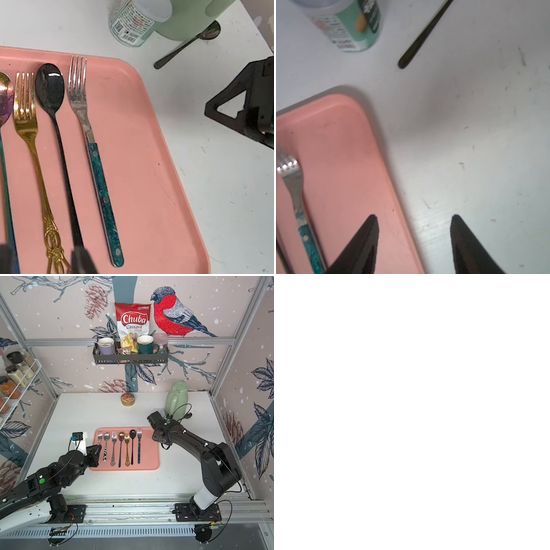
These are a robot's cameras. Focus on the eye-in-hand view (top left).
camera to the black spoon near (51, 92) distance pls
(Unit: cm) Return JSON.
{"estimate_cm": 37}
How much farther off is point (178, 149) than point (96, 179) (cm)? Return JSON.
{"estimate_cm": 11}
Looking at this photo, would you say point (33, 81) is nearer to the camera than point (73, 13)? Return JSON.
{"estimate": true}
